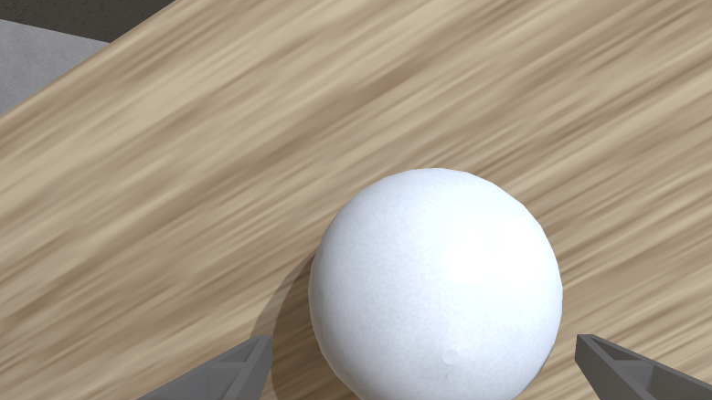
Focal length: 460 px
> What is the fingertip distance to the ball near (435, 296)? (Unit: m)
0.017 m
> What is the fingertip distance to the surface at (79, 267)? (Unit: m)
0.127 m
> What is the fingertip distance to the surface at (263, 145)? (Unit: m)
0.084 m
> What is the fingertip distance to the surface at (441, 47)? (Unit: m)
0.091 m
